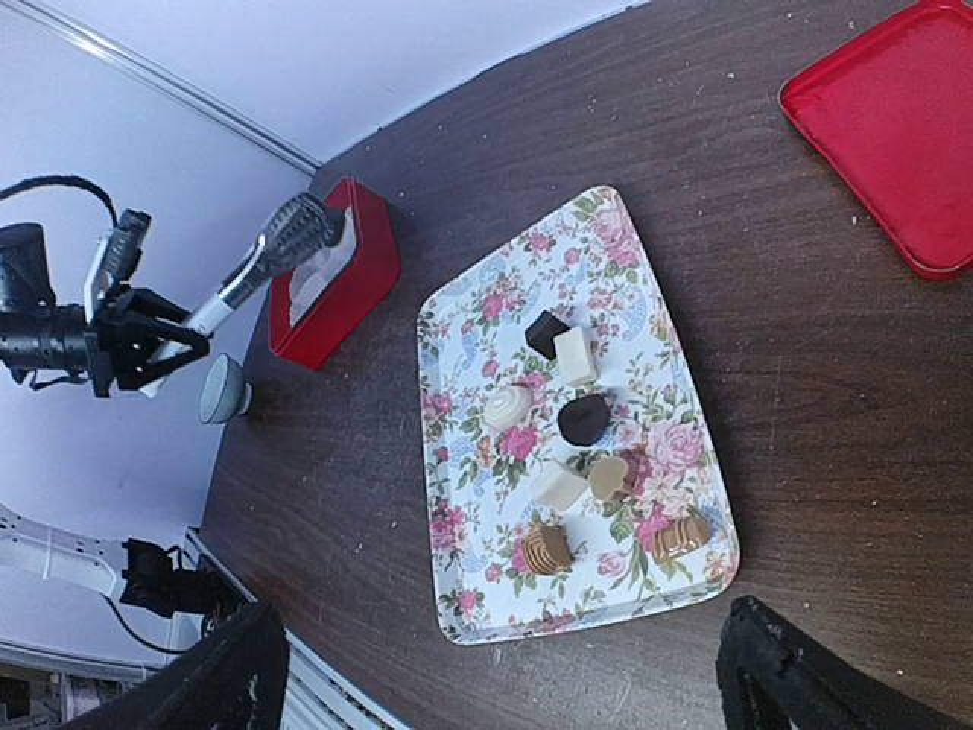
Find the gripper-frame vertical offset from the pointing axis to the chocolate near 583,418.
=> 7 centimeters down.
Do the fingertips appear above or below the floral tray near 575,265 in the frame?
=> Below.
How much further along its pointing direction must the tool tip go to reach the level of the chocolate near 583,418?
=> Roughly 20 centimeters.
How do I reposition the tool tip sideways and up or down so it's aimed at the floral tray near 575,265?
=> 6 centimeters right / 0 centimeters up.
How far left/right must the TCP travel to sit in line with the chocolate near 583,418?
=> 5 centimeters right.
